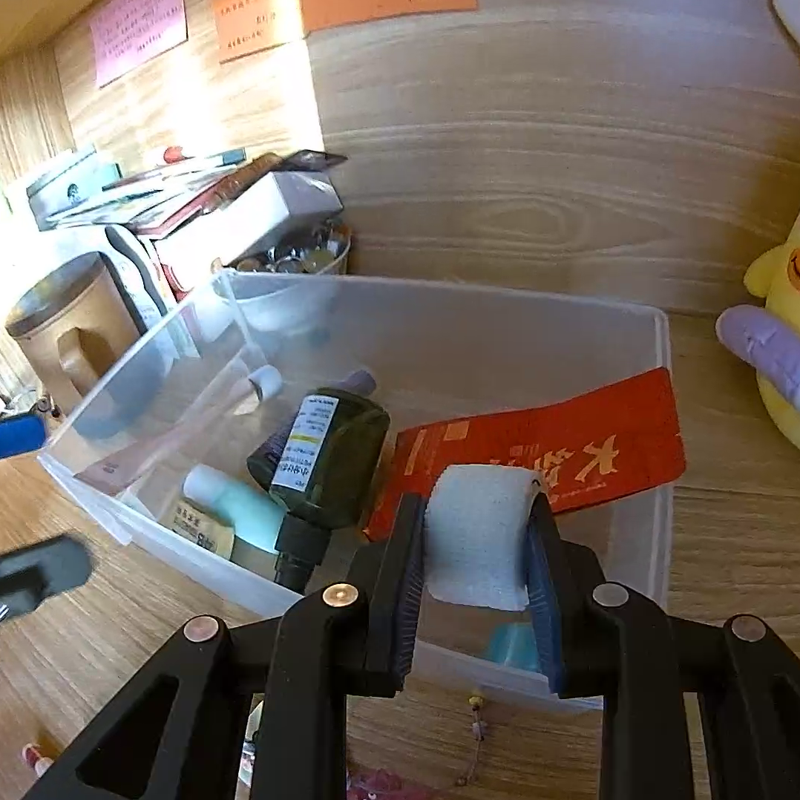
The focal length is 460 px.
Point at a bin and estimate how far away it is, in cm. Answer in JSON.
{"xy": [654, 496], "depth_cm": 12.3}
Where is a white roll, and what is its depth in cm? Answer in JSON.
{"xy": [477, 536], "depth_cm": 10.3}
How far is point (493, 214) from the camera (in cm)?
30.2
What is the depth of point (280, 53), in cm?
24.3
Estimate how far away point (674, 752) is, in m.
0.04
